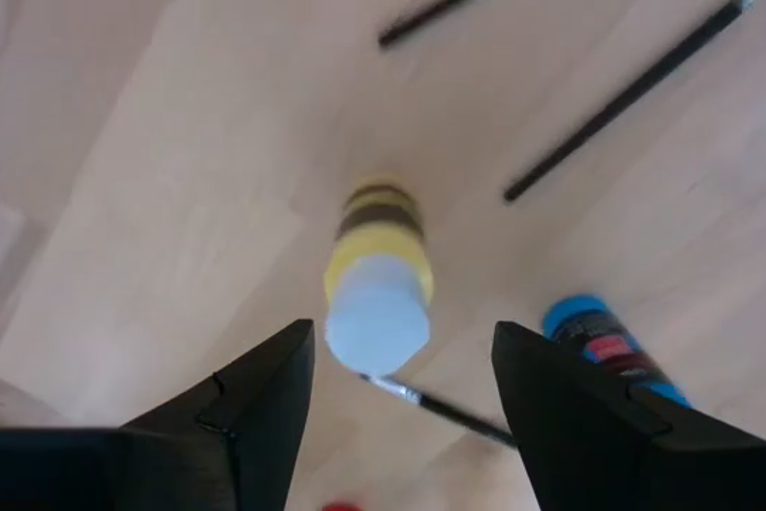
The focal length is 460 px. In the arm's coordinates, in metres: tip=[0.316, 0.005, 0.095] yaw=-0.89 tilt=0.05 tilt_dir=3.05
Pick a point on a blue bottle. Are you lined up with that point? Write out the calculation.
Blue bottle: pixel (604, 345)
Going straight down, the gripper lands at: (401, 329)
Gap right in the picture ≈ 0.085 m
Gap up in the picture ≈ -0.041 m
Picture right, in the arm's axes = (cos(yaw), sin(yaw)) = (cos(-0.89), sin(-0.89)) = (0.629, -0.777)
Picture up, in the arm's axes = (-sin(yaw), cos(yaw)) = (0.777, 0.629)
Move = gap right * picture right + gap up * picture up = 0.085 * (0.629, -0.777) + (-0.041) * (0.777, 0.629) = (0.022, -0.092) m
Goal = tip + move = (0.316, 0.005) + (0.022, -0.092) = (0.338, -0.087) m
Length of the move = sqrt(0.022^2 + (-0.092)^2) = 0.095 m
Lined up (within 0.02 m)? 0.095 >= 0.02, so no
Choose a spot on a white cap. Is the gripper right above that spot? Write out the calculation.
White cap: pixel (378, 290)
Going straight down, the gripper lands at: (401, 329)
Gap right in the picture ≈ -0.006 m
Gap up in the picture ≈ 0.010 m
Picture right, in the arm's axes = (cos(yaw), sin(yaw)) = (cos(-0.89), sin(-0.89)) = (0.629, -0.777)
Picture up, in the arm's axes = (-sin(yaw), cos(yaw)) = (0.777, 0.629)
Move = gap right * picture right + gap up * picture up = -0.006 * (0.629, -0.777) + 0.010 * (0.777, 0.629) = (0.004, 0.011) m
Goal = tip + move = (0.316, 0.005) + (0.004, 0.011) = (0.320, 0.016) m
Length of the move = sqrt(0.004^2 + 0.011^2) = 0.012 m
Lined up (within 0.02 m)? 0.012 < 0.02, so yes
